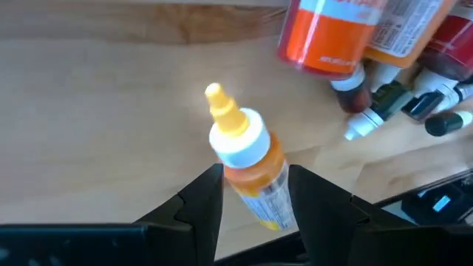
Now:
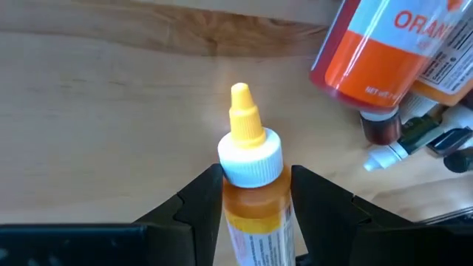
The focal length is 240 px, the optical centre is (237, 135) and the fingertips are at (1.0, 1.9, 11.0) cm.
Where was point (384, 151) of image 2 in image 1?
[361, 120]
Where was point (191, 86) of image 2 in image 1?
[172, 74]
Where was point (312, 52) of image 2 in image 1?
[278, 31]
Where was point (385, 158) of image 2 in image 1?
[363, 126]
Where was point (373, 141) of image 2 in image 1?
[347, 109]
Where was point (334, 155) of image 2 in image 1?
[315, 128]
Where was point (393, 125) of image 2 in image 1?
[363, 93]
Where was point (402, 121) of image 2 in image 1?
[372, 89]
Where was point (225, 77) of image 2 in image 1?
[202, 63]
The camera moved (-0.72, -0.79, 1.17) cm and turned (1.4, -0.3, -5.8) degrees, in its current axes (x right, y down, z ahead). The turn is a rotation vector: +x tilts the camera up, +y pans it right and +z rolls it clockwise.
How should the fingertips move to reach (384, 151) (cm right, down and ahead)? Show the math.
Match in image 1: (361, 120)
Lens distortion: small
With the camera's turn undone = (361, 120) rotated by (-1.4, 0.3, 5.8) degrees = (363, 139)
Shift in x = 363 - 384 = -21 px
Pixels from centre = 363 - 237 = 126 px
Depth = (focal length × move right - pixels from centre × move ahead) / shift = (240 × (-0.72) - 126 × 1.17) / (-21) = (-172.8 - 147.42) / (-21) = -320.22 / (-21) = 15.2 cm
Right of the camera = (x - centre x) × depth / focal length = (384 - 237) × 15.2 / 240 = 9.3 cm
Down from the camera = (y - centre y) × depth / focal length = (151 - 135) × 15.2 / 240 = 1.0 cm
From the fingertips = (right, down, depth) - fingertips = (9.3, 1.0, 15.2) - (1.0, 1.9, 11.0) = (8.3, -0.9, 4.2) cm
Between the fingers? no
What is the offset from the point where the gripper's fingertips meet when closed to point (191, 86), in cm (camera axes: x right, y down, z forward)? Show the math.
Match in image 1: (172, 74)
Lens distortion: small
With the camera's turn undone = (172, 74) rotated by (-1.4, 0.3, 5.8) degrees = (180, 74)
Shift in y = 74 - 86 = -12 px
Pixels from centre = 74 - 135 = -61 px
Depth = (focal length × move down - pixels from centre × move ahead) / shift = (240 × (-0.79) - (-61) × 1.17) / (-12) = (-189.6 - (-71.37)) / (-12) = -118.23 / (-12) = 9.9 cm
Right of the camera = (x - centre x) × depth / focal length = (191 - 237) × 9.9 / 240 = -1.9 cm
Down from the camera = (y - centre y) × depth / focal length = (86 - 135) × 9.9 / 240 = -2.0 cm
From the fingertips = (right, down, depth) - fingertips = (-1.9, -2.0, 9.9) - (1.0, 1.9, 11.0) = (-2.9, -3.9, -1.1) cm
Between the fingers? no
